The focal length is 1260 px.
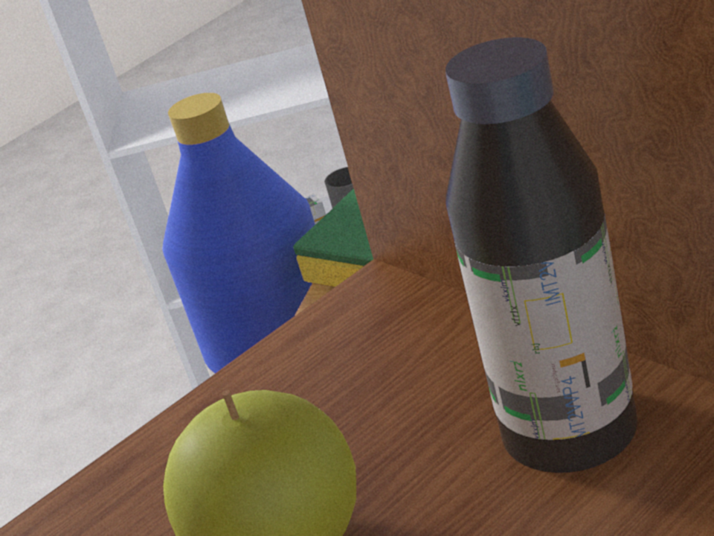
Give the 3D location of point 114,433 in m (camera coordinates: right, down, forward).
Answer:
(-0.454, 0.310, 2.352)

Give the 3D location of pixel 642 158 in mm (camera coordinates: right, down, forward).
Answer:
(93, -35, 408)

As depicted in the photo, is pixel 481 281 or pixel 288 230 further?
pixel 288 230

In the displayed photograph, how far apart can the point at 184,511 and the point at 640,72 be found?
0.641 feet

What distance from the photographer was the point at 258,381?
50.8 centimetres

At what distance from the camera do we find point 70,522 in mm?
462

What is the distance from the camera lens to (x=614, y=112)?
406mm

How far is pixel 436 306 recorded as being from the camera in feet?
1.71

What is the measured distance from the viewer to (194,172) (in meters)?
0.68

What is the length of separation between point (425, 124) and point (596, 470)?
14.9 cm

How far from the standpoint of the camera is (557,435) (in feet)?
1.35

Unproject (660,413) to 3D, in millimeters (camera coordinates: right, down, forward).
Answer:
(105, 50, 434)

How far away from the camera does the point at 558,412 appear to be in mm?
407

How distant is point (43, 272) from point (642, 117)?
2.69 meters

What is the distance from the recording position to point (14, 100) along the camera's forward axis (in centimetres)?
368.7

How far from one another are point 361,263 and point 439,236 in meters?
0.13

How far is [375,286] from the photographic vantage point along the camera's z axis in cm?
54.6

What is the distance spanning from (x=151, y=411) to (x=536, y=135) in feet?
6.85

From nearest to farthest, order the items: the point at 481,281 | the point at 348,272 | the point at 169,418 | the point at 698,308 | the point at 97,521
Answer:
the point at 481,281 < the point at 698,308 < the point at 97,521 < the point at 169,418 < the point at 348,272

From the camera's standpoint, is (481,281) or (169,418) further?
(169,418)

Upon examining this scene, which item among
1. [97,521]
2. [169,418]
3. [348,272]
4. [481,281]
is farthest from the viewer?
[348,272]

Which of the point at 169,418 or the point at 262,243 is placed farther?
the point at 262,243

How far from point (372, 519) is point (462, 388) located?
0.07m
